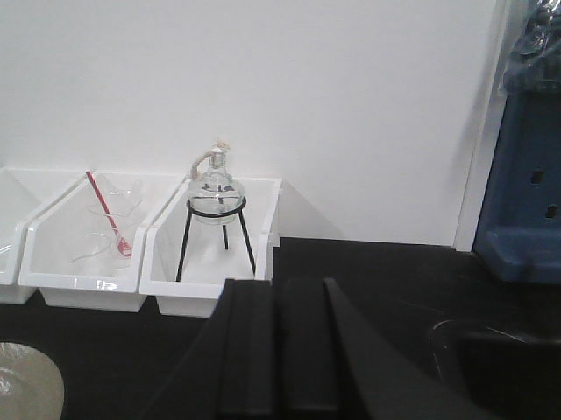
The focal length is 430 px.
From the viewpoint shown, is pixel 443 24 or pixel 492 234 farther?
pixel 492 234

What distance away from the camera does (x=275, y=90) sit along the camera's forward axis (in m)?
0.652

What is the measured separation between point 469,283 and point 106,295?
1.670 ft

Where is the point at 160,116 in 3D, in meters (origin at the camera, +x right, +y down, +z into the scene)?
(-0.188, -0.127, 0.687)

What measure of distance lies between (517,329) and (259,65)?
0.501 metres

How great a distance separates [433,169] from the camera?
2.240 feet

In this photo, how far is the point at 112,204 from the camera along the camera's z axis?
70.0cm

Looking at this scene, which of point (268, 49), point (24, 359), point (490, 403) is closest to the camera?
point (24, 359)

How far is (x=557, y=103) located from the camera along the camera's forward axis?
23.27 inches

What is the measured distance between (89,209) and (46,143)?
156 mm

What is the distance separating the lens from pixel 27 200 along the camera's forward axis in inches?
29.74

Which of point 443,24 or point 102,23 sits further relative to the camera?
point 102,23

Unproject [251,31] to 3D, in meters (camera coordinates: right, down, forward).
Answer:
(-0.041, -0.236, 0.618)

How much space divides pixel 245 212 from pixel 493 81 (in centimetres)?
40.8

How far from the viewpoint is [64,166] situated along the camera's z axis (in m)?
0.742

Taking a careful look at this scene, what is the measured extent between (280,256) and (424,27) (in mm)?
401

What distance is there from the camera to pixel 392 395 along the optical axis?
6.7 centimetres

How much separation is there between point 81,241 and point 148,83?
0.844ft

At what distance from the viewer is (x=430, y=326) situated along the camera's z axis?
565 millimetres

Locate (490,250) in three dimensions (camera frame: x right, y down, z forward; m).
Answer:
(0.316, 0.081, 0.657)

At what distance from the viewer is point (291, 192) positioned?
725 mm

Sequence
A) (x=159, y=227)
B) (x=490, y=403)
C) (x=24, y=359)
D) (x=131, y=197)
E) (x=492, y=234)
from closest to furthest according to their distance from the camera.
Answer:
1. (x=24, y=359)
2. (x=490, y=403)
3. (x=159, y=227)
4. (x=492, y=234)
5. (x=131, y=197)

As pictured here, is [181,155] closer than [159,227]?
No
